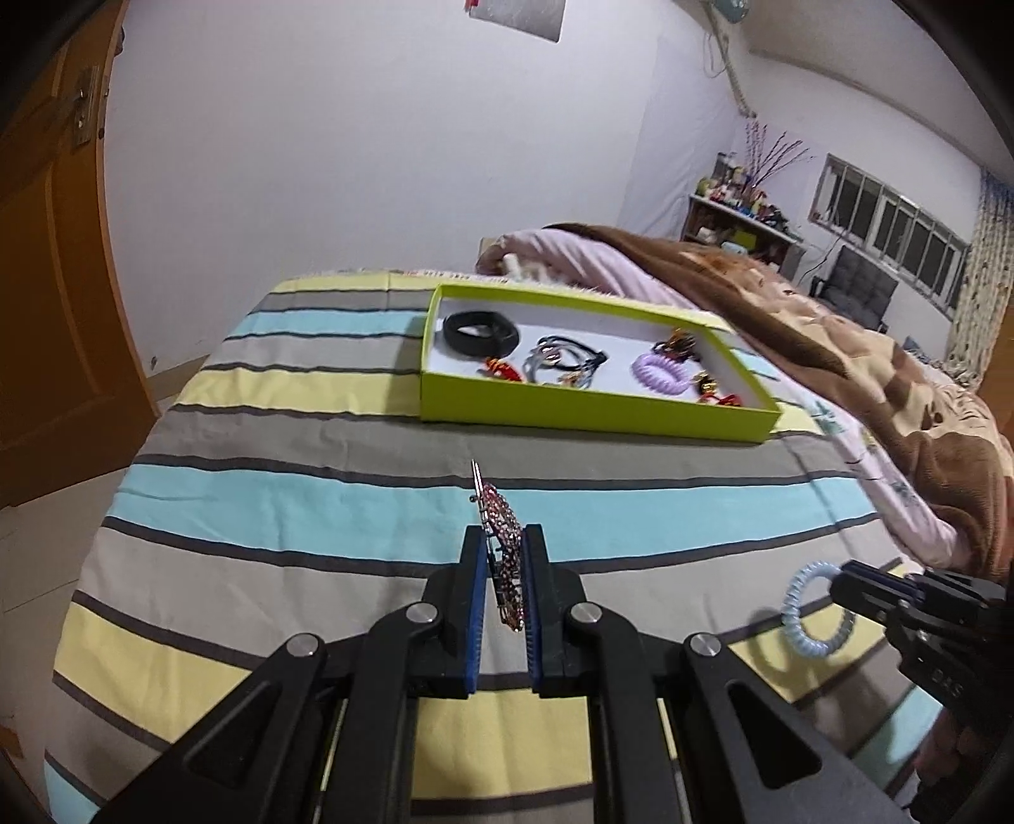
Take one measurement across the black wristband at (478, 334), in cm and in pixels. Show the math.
Actual size ≈ 5.8 cm
Edge pixels: (443, 334), (518, 334)
Size in pixels = 518 − 443 = 75 px
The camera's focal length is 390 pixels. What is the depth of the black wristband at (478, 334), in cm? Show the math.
Distance from the camera = focal length × actual size ÷ size in pixels = 390 × 5.8 ÷ 75 = 30.2 cm
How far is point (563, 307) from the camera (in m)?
0.346
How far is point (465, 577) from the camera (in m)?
0.086
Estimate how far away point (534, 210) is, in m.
1.388
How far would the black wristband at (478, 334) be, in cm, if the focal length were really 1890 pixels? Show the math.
Distance from the camera = focal length × actual size ÷ size in pixels = 1890 × 5.8 ÷ 75 = 146.2 cm
